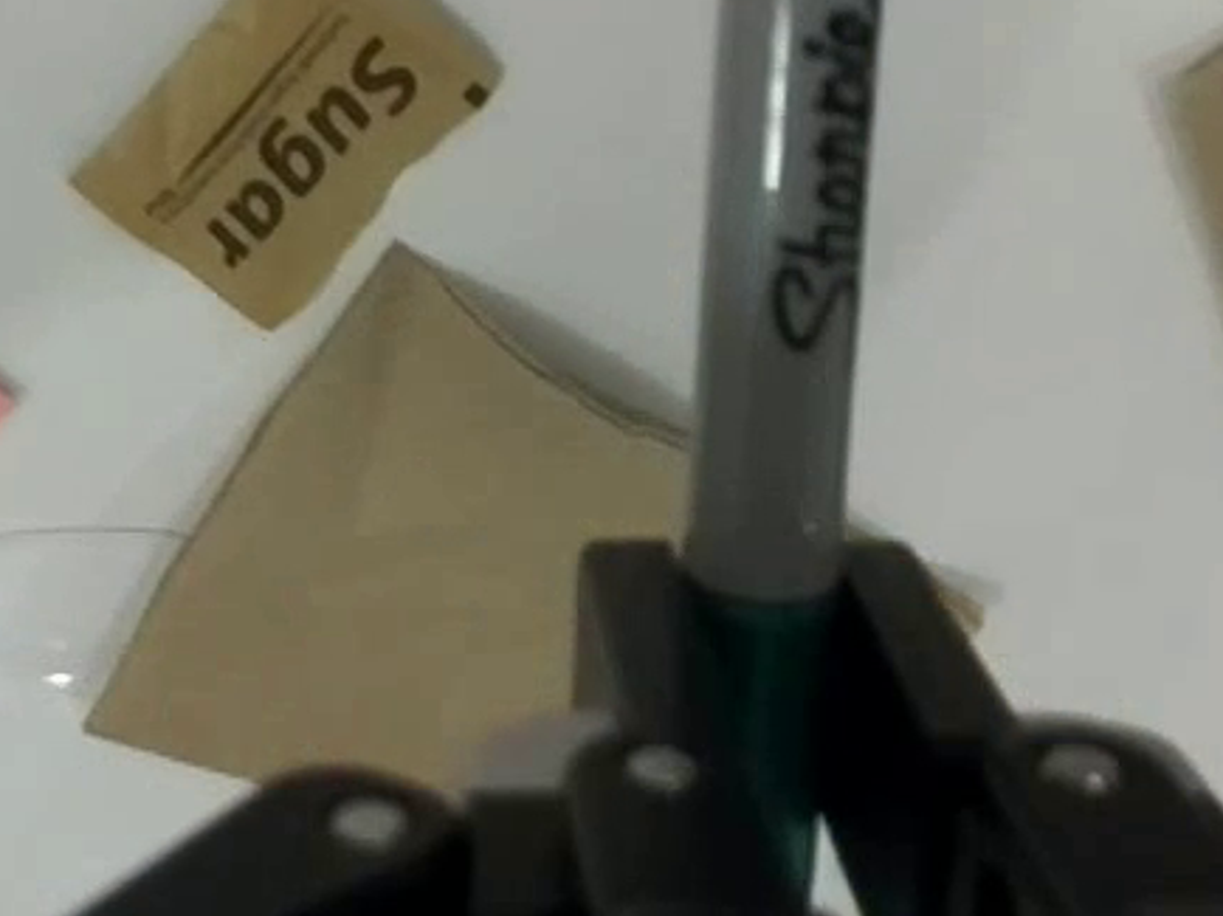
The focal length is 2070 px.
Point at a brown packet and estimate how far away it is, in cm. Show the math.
Position in the image: (333, 74)
Endpoints: (195, 39), (380, 204)
Span in pixels = sqrt((380 - 195)^2 + (204 - 39)^2) = 248 px
Physical span ≈ 4.4 cm
Depth = focal length * physical span / span in pixels = 2070 * 4.4 / 248 = 36.7 cm
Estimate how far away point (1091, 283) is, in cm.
40.7
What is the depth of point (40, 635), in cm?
40.0
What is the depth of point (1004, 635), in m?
0.454
